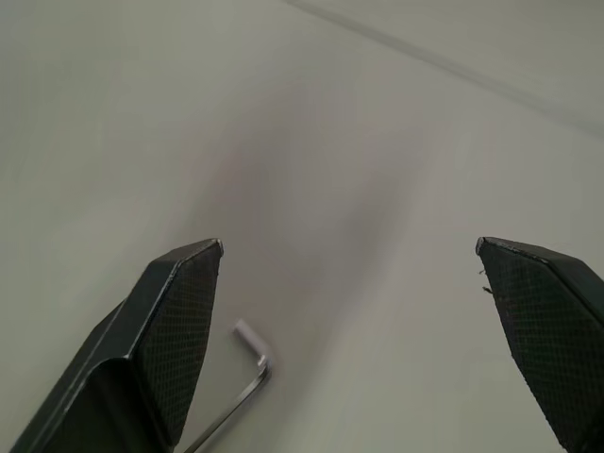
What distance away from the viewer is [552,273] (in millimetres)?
72

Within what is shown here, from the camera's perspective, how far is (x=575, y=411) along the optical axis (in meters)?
0.066

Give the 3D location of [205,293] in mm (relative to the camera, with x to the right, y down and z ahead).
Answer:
(-22, 16, 88)

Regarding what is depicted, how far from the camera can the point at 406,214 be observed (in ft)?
0.632

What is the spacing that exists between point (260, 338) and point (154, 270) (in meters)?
0.094

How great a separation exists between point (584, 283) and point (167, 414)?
7.8 cm

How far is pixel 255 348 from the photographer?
0.157 meters

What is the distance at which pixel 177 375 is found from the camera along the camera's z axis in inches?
2.77

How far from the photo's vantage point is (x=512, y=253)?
86 millimetres

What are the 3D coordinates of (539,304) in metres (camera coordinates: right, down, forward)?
(0.049, 0.016, 0.076)

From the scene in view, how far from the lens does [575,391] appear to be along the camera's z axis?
66mm

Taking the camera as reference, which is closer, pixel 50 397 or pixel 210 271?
pixel 50 397

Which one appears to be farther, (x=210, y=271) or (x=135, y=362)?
(x=210, y=271)

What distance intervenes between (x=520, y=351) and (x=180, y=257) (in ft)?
0.253

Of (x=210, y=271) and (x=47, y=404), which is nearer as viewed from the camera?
(x=47, y=404)

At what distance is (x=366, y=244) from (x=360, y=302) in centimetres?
2.9

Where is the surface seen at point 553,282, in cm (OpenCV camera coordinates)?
(4.8, 1.1, 7.2)

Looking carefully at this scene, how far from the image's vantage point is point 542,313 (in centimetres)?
7.5

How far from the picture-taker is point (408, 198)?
0.197 meters

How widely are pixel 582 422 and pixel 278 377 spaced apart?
0.361ft
